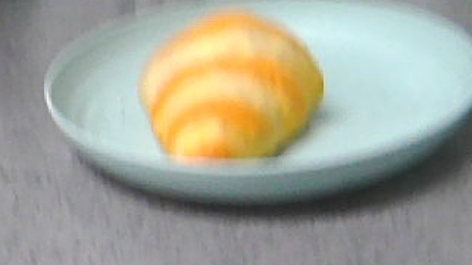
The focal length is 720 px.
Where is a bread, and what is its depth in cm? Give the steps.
Pixel: (233, 86)
Endpoints: (152, 130), (308, 51)
Size in pixels = √((308 - 152)² + (130 - 51)²) = 175 px
Real size ≈ 7.6 cm
Depth = focal length · real size / size in pixels = 720 · 7.6 / 175 = 31.3 cm
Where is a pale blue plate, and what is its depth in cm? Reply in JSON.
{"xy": [406, 59], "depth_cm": 36.6}
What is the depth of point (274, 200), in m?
0.271
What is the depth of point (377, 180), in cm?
29.2
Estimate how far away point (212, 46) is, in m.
0.306
